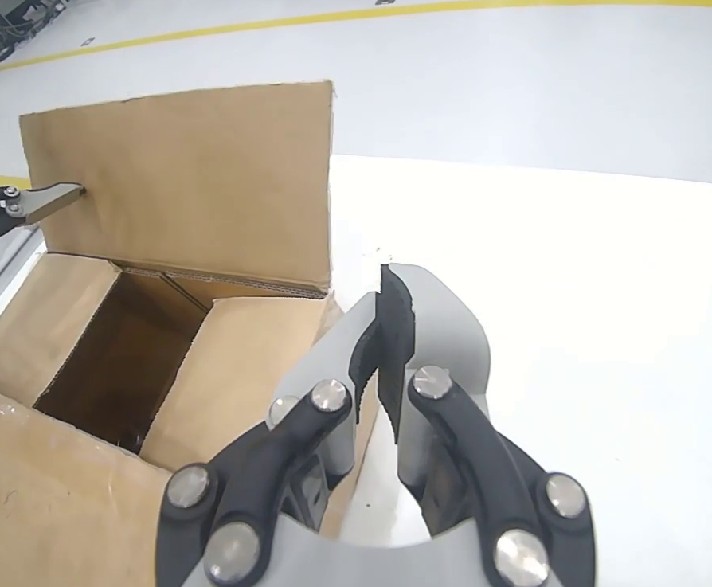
closer to camera (the box at <228, 369> vs the spot at <440, 35>): the box at <228, 369>
the spot at <686, 478> observed depth: 254 mm
3D distance between the box at <228, 369> and the spot at <686, 478>: 346 mm
greater camera distance (the spot at <93, 487>, the spot at <375, 80>): the spot at <375, 80>
the spot at <382, 115> z distance from camera: 1560 mm
straight-line distance the spot at <440, 35> to the spot at <382, 115>: 627 mm
